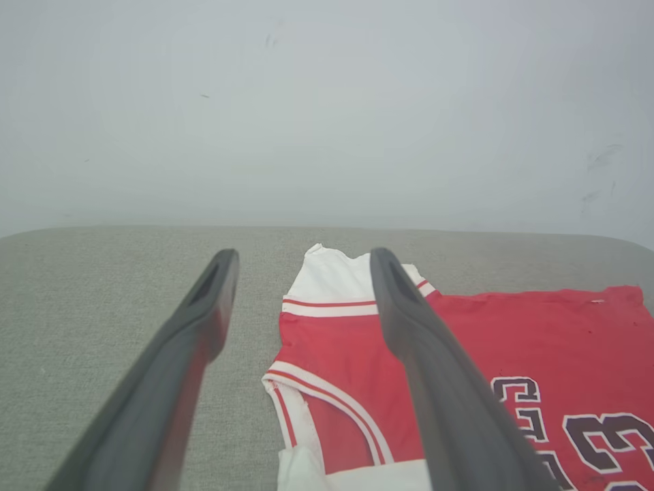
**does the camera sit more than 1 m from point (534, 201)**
No.

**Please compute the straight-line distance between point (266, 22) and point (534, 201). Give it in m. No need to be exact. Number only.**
0.66

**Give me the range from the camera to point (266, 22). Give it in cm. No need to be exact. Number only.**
50

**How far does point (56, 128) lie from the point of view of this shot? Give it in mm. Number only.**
526

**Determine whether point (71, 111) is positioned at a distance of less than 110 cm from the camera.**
Yes.

